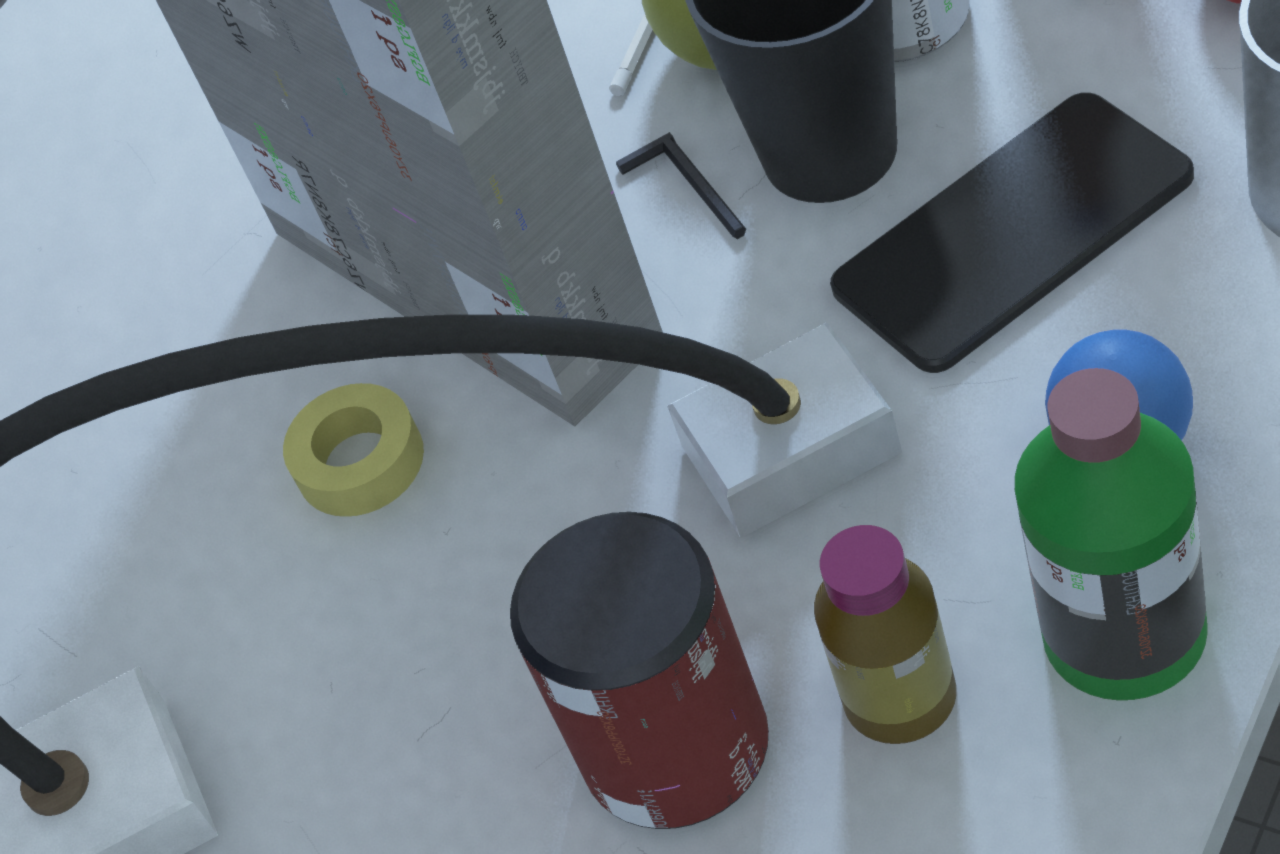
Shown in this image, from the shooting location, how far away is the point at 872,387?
0.988m

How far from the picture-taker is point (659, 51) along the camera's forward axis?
118.1cm

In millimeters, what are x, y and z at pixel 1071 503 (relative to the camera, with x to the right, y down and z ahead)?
(147, 26, 834)

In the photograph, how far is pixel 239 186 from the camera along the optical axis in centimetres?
119.1

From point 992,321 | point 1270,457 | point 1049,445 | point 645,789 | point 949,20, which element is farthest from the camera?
point 949,20

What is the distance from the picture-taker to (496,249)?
0.966 metres

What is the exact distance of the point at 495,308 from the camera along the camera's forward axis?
40.00 inches

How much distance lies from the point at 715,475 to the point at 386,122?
19.0cm

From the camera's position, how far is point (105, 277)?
1174mm

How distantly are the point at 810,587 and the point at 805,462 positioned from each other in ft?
0.163

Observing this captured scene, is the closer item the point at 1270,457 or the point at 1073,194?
the point at 1270,457

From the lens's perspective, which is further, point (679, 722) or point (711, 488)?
point (711, 488)

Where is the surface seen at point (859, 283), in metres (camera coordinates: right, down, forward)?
(0.094, -0.062, 1.053)

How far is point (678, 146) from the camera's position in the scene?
3.719 feet

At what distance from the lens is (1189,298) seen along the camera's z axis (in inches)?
40.09

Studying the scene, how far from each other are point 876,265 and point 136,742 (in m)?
0.368

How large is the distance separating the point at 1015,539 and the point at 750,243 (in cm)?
20.4
